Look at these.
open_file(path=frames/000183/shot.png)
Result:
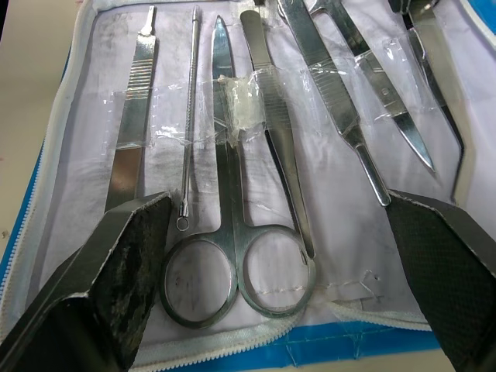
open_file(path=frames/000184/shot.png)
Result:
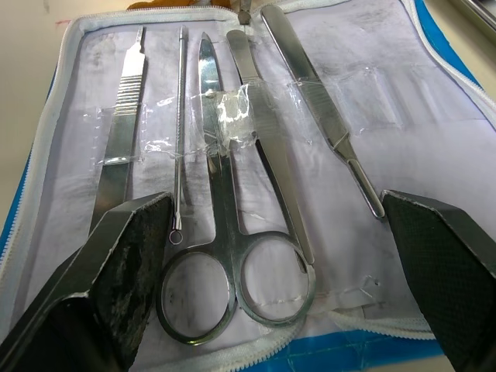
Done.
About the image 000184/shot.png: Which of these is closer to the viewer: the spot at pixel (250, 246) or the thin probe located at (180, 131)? It's the spot at pixel (250, 246).
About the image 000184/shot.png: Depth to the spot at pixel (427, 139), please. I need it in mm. It's 112 mm away.
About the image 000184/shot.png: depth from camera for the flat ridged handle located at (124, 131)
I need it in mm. Roughly 120 mm.
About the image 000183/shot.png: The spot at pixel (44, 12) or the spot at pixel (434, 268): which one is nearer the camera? It's the spot at pixel (434, 268).
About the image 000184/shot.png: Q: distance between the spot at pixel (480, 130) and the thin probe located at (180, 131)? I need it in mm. 114 mm or so.
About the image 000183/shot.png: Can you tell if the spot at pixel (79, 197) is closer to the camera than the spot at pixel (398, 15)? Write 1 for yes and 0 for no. 1
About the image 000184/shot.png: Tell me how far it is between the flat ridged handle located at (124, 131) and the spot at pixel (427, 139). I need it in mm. About 116 mm.
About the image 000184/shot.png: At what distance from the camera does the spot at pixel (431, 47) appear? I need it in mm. That's 139 mm.
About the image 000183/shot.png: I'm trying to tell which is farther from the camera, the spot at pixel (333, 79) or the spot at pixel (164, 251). I think the spot at pixel (333, 79).
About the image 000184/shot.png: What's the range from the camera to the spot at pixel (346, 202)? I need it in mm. About 103 mm.
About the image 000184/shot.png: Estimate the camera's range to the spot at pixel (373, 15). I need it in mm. Depth: 153 mm.
